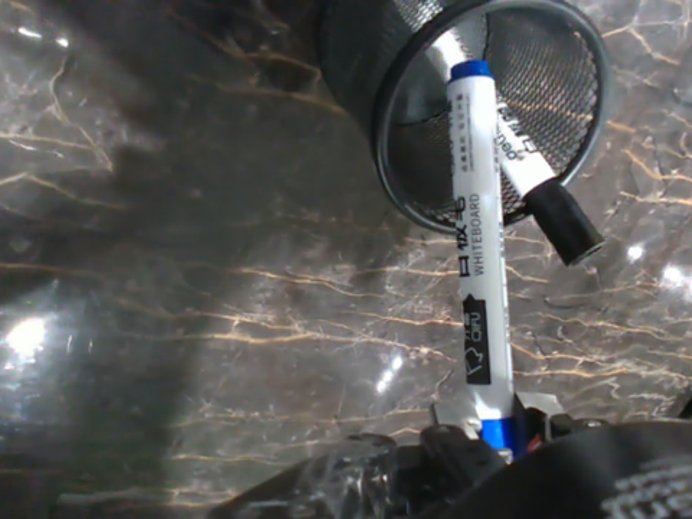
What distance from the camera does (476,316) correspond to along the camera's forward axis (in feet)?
0.58

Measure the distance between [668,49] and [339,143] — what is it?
0.18 meters

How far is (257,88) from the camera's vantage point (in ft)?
0.96

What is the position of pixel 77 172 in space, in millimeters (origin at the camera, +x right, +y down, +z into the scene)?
(-118, -38, 296)

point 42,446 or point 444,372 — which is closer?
point 42,446

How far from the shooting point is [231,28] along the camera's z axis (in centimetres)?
27.7

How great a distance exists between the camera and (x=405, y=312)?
15.53 inches

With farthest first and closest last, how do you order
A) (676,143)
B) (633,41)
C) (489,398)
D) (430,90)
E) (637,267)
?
(637,267) → (676,143) → (633,41) → (430,90) → (489,398)

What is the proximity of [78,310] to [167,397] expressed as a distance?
0.08m

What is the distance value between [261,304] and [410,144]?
0.14m

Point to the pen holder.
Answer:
(545, 98)

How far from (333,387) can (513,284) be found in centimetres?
13.1

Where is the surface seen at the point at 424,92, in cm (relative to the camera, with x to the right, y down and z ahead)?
(3.5, -7.3, 28.6)

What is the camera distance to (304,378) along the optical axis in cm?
40.6

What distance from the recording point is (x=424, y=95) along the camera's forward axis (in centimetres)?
28.7

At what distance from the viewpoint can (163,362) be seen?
1.213 feet

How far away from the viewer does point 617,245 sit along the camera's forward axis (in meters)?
0.41

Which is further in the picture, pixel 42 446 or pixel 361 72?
pixel 42 446
